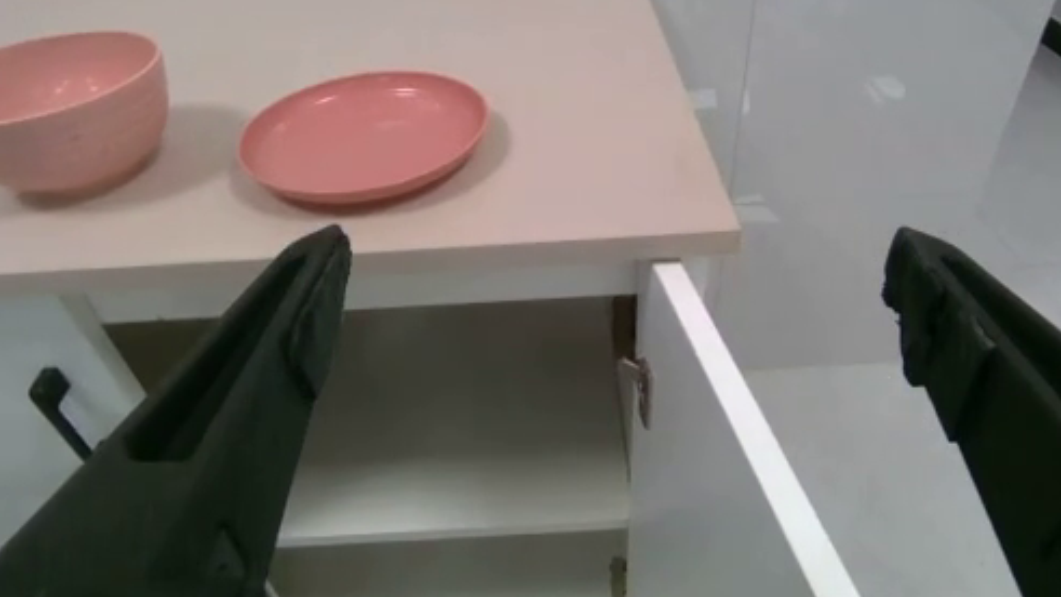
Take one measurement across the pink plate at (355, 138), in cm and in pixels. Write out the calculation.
True size ~ 16.2 cm
Edge pixels: (240, 155), (486, 120)
Size in the image = sqrt((486 - 240)**2 + (155 - 120)**2) = 248 px
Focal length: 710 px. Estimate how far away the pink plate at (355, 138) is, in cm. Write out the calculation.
Distance from the camera = focal length * true size / size in the image = 710 * 16.2 / 248 = 46.4 cm
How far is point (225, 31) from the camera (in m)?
0.660
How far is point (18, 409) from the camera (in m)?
0.495
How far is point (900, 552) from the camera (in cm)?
100.5
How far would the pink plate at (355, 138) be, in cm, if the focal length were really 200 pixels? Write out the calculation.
Distance from the camera = focal length * true size / size in the image = 200 * 16.2 / 248 = 13.1 cm
